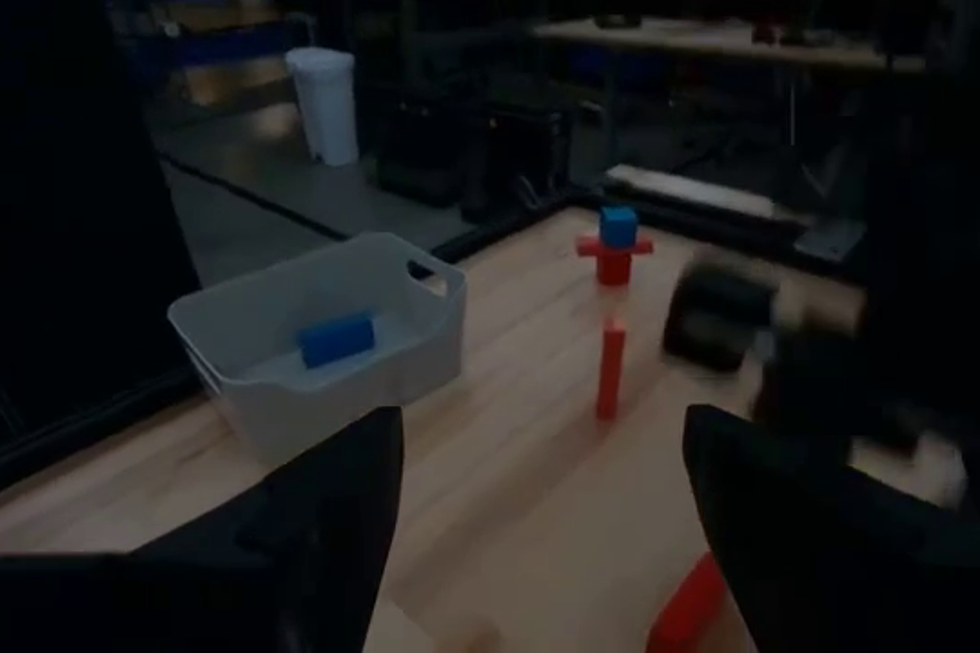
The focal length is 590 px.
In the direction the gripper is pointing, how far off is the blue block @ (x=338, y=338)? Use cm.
36.7 centimetres more.
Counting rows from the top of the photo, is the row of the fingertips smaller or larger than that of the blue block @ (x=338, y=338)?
The row number is larger for the fingertips.
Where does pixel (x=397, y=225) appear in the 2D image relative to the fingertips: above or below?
In the 2D image, pixel (x=397, y=225) is above the fingertips.
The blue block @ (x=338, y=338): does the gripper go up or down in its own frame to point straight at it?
It's down in the gripper's frame.
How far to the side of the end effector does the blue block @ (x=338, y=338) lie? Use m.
From here, 0.143 metres left.
